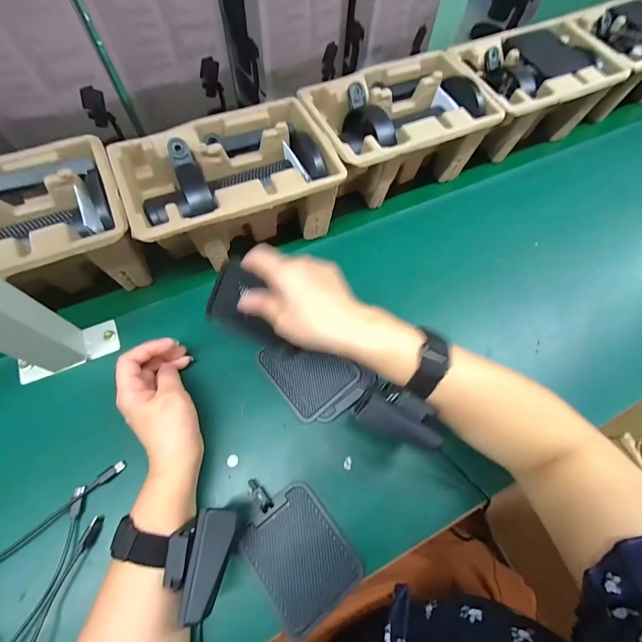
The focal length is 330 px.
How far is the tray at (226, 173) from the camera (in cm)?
39.9
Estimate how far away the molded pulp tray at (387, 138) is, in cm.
45.5
